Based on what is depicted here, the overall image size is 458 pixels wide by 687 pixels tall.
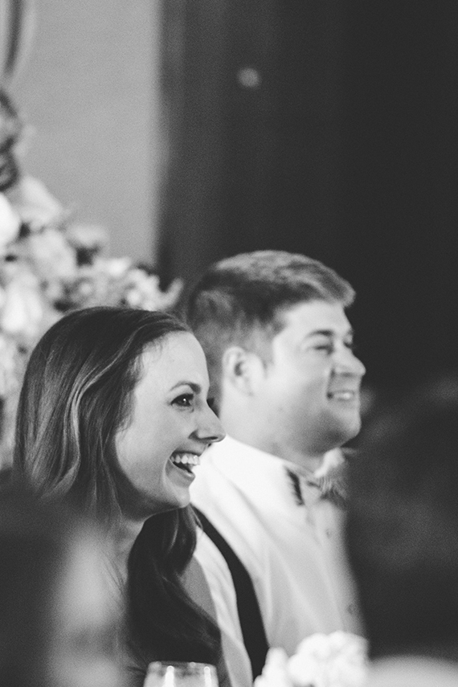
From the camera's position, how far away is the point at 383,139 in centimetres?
1001

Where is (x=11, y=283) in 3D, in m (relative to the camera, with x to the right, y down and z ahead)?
(-0.42, -0.12, 6.86)

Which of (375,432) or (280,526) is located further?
(280,526)

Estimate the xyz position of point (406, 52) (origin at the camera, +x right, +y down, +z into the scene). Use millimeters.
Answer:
(500, -822, 10021)

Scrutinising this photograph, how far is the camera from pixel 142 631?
5379 millimetres

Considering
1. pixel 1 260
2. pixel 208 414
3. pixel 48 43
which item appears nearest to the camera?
pixel 208 414

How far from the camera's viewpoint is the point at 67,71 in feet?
29.2

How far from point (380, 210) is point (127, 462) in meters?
4.70

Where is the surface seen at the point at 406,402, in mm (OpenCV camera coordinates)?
(139, 46, 2758)

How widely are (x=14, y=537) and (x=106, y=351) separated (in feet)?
10.2

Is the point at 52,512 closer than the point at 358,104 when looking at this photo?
Yes

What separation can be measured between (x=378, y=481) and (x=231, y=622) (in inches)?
137

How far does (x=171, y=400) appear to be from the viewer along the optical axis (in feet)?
18.1

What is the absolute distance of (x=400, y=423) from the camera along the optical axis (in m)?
2.64

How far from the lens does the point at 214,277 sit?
723cm

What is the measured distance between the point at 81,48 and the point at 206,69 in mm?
640

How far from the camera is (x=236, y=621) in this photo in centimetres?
610

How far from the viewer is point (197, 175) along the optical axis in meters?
9.53

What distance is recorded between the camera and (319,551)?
21.7ft

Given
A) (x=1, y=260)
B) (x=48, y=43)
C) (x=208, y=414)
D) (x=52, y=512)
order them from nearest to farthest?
(x=52, y=512), (x=208, y=414), (x=1, y=260), (x=48, y=43)

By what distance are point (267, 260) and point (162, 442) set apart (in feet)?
5.63

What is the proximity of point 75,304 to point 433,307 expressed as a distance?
2.85 m

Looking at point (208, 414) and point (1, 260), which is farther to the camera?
point (1, 260)
